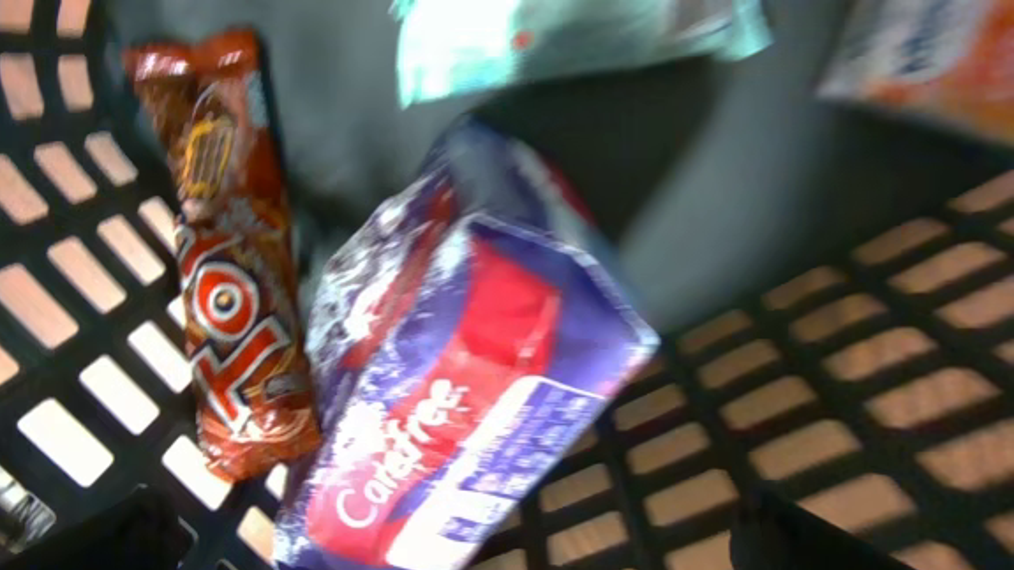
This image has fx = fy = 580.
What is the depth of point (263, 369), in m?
0.18
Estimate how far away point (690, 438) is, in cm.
19.9
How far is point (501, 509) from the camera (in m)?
0.15
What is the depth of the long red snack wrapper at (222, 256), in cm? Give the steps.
Physical size ≈ 3.9 cm
Opposite edges: (181, 265), (290, 243)
Size in pixels = √((290 - 181)² + (265 - 243)²) = 111 px
Distance = focal length · physical size / size in pixels = 580 · 3.9 / 111 = 20.4 cm
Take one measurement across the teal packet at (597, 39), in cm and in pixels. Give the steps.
Physical size ≈ 13.3 cm
Opposite edges: (397, 54), (766, 27)
Size in pixels = √((766 - 397)² + (54 - 27)²) = 370 px
